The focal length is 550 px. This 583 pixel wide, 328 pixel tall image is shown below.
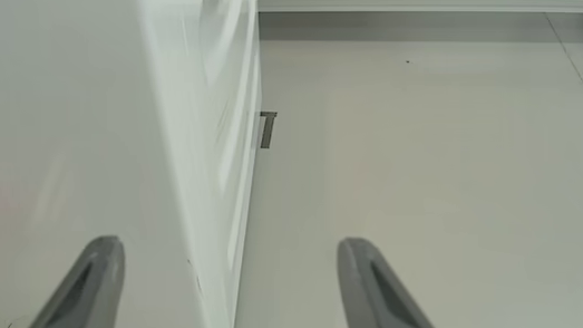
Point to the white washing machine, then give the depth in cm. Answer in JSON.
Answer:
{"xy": [29, 82], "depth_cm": 22.6}

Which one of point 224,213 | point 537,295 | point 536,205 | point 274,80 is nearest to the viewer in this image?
point 224,213

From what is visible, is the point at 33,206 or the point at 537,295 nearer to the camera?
the point at 33,206

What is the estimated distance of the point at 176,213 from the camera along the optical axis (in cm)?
28.3

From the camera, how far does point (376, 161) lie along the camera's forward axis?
69.9 centimetres

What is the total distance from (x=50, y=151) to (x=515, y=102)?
0.686m

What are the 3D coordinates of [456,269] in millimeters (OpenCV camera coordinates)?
(161, 106, 574)

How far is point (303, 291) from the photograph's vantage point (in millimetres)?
542

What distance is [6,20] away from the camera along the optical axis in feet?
0.677

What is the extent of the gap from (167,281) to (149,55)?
15.6 centimetres

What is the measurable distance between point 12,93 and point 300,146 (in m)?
0.507

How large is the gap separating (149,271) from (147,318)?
0.053 meters

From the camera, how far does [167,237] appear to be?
11.64 inches

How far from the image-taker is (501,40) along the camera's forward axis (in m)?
0.926

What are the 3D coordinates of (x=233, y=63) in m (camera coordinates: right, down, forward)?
(-0.048, -0.081, 0.452)

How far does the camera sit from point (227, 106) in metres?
0.429

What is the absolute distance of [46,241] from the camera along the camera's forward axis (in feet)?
0.980

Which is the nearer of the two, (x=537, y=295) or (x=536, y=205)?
(x=537, y=295)
